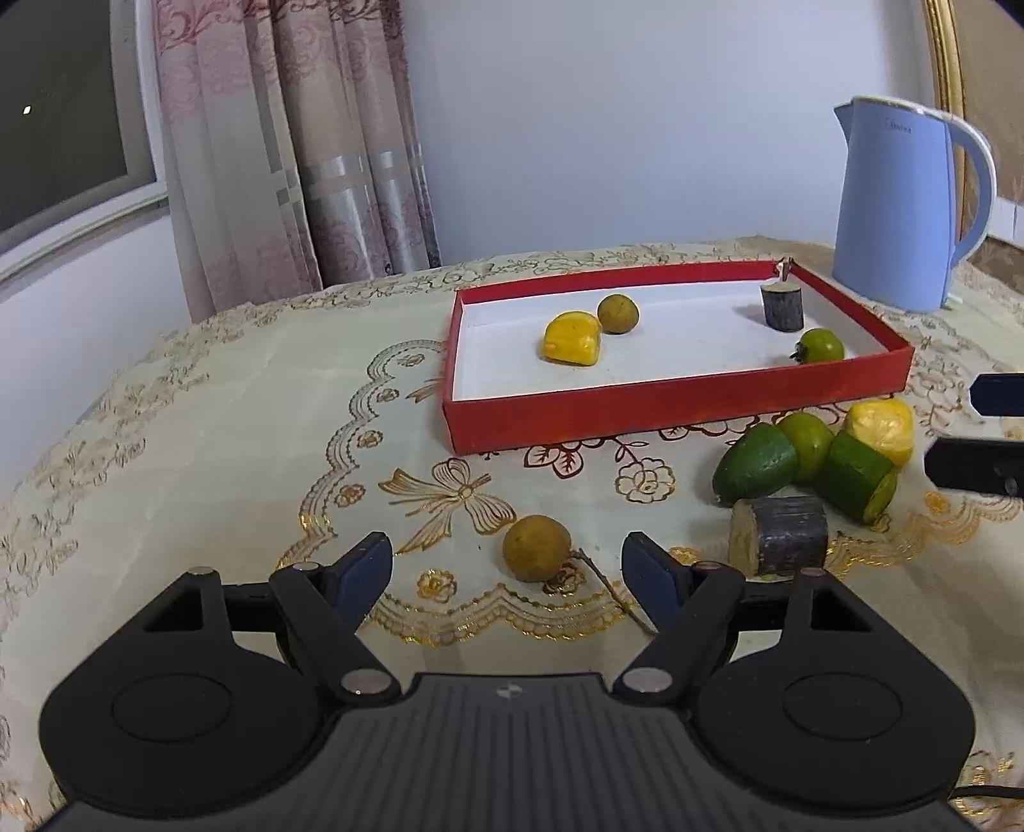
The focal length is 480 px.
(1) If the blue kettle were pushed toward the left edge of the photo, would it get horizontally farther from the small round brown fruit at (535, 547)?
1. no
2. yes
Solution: 1
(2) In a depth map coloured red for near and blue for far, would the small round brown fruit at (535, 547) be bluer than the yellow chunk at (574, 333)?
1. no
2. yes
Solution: 1
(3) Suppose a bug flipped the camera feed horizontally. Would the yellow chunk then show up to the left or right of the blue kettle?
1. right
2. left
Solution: 1
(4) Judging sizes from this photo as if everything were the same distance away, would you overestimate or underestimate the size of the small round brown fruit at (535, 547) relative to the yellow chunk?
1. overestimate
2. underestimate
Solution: 1
